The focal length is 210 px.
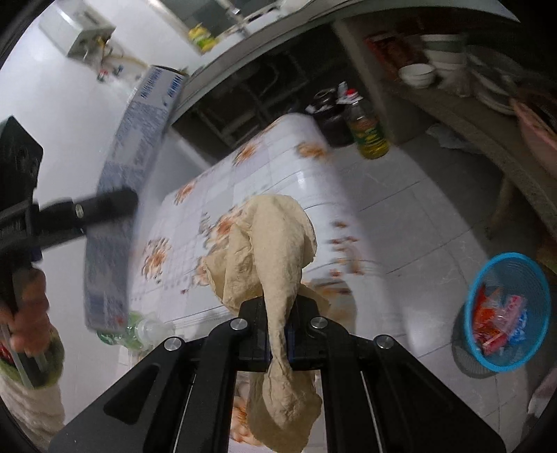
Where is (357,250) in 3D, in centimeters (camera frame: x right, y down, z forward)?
(9.7, 2.3, 24.0)

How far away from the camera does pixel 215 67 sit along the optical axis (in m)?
0.74

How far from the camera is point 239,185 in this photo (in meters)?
0.47

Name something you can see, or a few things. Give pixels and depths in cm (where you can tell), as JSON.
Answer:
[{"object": "blue plastic mesh wastebasket", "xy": [470, 307]}, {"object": "crumpled beige paper tissue", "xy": [269, 251], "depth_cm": 10.1}]

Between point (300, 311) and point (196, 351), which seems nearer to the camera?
point (196, 351)

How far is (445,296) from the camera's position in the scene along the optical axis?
46.1 centimetres

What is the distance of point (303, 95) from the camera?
44.67 inches

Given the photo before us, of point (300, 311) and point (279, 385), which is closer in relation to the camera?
point (279, 385)

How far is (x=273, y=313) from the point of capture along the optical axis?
0.08m

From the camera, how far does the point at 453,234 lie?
1.746 ft

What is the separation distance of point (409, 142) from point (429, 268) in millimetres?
656

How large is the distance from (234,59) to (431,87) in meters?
0.81

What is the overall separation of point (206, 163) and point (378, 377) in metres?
1.27

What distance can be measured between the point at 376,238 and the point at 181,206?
2.221 ft

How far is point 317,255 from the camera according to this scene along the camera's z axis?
0.24 m

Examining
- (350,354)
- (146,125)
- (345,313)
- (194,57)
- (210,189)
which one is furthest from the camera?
(194,57)

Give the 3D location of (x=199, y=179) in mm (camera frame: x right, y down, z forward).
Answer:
(-261, -173, 686)

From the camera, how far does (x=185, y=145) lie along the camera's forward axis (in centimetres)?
105.6
